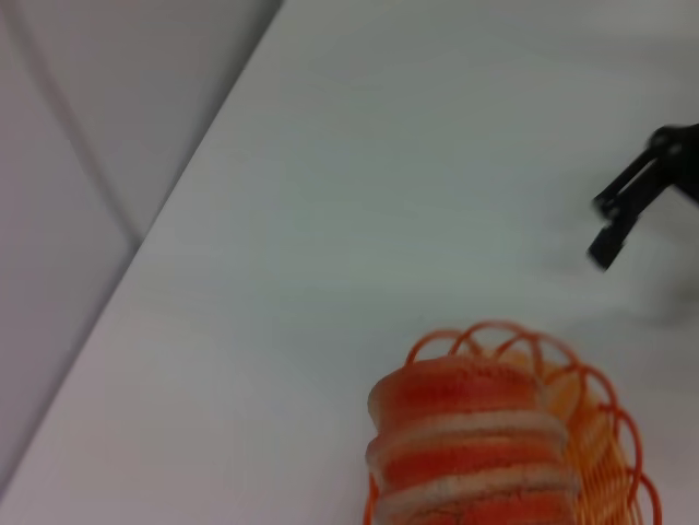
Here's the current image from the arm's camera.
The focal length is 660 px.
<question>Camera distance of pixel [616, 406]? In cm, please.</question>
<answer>roughly 35.2 centimeters</answer>
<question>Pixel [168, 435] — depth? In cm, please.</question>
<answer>roughly 38.9 centimeters</answer>
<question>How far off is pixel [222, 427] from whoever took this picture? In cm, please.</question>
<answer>roughly 38.7 centimeters</answer>
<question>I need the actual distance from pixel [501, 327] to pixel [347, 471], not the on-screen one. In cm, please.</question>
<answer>roughly 12.3 centimeters</answer>
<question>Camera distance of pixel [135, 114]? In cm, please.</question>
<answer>roughly 46.7 centimeters</answer>
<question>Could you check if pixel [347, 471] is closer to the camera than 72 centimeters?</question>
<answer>yes</answer>
